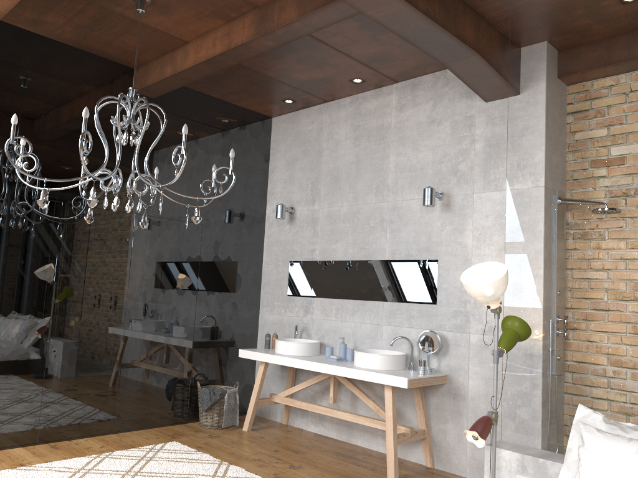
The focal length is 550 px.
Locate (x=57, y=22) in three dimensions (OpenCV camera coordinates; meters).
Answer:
(-2.07, -1.71, 4.37)

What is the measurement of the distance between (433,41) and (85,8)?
2.58 metres

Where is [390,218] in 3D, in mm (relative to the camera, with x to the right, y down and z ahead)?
(659, -185, 5059)

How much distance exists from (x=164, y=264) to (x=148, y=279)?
22 cm

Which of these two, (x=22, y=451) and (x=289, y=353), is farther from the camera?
(x=289, y=353)

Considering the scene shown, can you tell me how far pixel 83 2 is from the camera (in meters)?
4.02

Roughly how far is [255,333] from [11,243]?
8.74ft

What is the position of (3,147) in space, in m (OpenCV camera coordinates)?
(-2.50, -0.73, 4.37)

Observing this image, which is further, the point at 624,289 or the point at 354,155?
the point at 354,155

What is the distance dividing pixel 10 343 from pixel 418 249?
3411 millimetres

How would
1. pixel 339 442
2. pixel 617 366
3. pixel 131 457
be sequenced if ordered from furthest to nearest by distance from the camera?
pixel 339 442
pixel 131 457
pixel 617 366

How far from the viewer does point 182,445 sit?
465 cm

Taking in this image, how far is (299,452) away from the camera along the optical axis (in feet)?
15.4

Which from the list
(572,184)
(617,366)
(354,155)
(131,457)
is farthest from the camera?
(354,155)

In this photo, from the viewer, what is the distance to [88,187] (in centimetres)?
485

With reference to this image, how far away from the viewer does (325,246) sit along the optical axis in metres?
5.59

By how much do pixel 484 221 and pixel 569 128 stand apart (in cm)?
117

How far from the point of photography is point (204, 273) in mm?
5689

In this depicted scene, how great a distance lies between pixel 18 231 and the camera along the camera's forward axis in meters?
4.43

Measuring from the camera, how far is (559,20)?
3.51 m

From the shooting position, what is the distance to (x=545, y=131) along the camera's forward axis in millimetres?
3493

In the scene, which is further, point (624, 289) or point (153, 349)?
point (153, 349)

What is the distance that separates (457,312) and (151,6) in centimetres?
331
